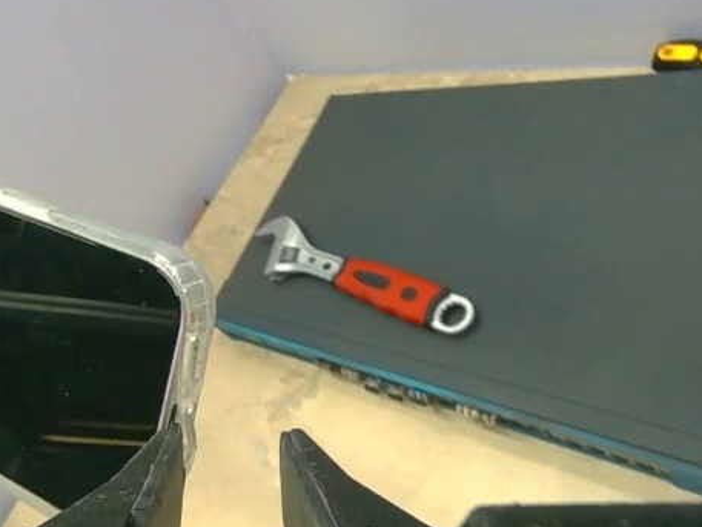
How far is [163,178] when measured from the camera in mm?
819

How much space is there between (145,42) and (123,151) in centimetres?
13.0

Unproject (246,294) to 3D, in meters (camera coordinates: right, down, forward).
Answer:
(-0.104, 0.030, 0.646)

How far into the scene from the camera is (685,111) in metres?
0.52

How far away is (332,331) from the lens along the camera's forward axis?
1.859ft

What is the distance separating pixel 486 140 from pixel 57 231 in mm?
494

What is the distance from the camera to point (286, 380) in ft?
2.04

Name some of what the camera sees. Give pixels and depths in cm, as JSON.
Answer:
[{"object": "red-handled wrench", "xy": [370, 281], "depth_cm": 55.9}]

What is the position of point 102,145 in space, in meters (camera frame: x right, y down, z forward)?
(-0.292, -0.139, 0.751)

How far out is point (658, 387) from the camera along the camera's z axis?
42.2cm

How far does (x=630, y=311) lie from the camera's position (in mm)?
456

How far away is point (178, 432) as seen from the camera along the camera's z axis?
128 millimetres

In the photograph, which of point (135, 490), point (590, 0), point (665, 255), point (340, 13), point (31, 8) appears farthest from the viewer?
point (340, 13)

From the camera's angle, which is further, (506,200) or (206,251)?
(206,251)

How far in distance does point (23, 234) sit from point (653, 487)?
1.343ft

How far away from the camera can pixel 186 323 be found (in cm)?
14.1

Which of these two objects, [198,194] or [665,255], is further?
[198,194]

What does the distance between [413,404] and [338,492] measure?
457mm
